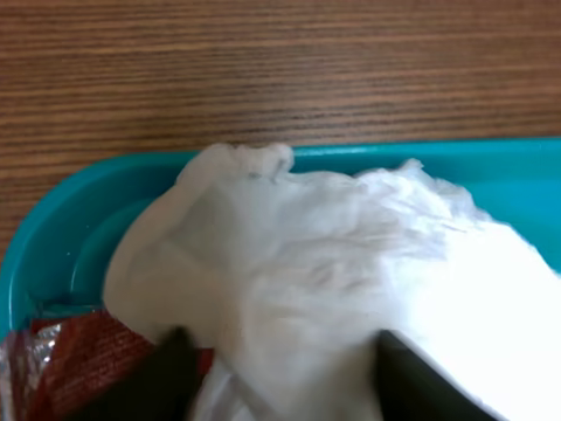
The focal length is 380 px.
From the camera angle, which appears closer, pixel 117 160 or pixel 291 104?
pixel 117 160

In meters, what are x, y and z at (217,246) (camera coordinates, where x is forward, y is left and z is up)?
(0.097, 0.016, -0.009)

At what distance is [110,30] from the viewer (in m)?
0.138

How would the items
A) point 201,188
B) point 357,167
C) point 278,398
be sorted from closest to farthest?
point 278,398 → point 201,188 → point 357,167

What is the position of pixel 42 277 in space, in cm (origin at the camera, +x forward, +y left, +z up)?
(12.7, 7.9, -2.2)

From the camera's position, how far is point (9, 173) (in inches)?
5.37

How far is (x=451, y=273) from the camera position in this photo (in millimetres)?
100

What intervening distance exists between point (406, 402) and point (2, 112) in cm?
15.6

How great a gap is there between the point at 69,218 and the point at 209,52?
0.077 m

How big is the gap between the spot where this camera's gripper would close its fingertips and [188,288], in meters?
0.028

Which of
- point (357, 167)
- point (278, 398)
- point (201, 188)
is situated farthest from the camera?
point (357, 167)

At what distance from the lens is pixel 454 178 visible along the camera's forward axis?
5.72 inches

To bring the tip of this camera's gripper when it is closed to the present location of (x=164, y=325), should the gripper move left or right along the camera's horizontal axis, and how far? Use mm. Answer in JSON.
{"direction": "left", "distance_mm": 30}

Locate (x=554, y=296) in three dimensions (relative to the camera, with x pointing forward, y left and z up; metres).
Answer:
(0.110, -0.081, -0.026)

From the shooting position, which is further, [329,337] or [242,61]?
[242,61]

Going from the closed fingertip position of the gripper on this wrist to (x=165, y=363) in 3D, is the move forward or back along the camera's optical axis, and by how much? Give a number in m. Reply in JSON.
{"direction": "back", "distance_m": 0.022}

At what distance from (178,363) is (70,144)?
9.8 centimetres

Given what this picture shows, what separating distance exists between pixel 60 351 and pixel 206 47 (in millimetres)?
111

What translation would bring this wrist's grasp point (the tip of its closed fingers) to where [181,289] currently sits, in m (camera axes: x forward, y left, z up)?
(0.002, 0.026, 0.014)

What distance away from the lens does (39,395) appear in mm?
106

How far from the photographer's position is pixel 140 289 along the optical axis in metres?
0.103

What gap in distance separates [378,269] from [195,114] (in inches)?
3.51

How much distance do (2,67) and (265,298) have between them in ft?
0.420

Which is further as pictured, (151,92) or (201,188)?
(151,92)

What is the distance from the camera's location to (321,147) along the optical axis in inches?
5.06

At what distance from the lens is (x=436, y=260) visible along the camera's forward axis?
9.9 centimetres

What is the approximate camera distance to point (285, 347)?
0.084 m
